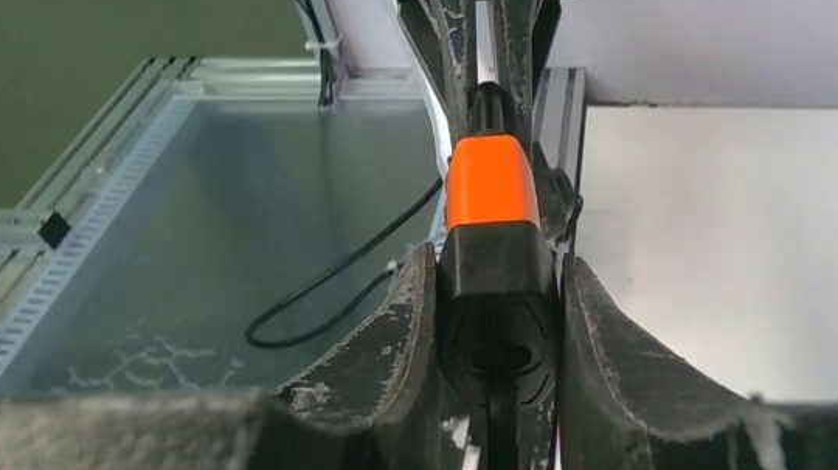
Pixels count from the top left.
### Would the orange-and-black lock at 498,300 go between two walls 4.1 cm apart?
yes

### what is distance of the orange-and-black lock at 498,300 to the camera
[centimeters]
11.2 cm

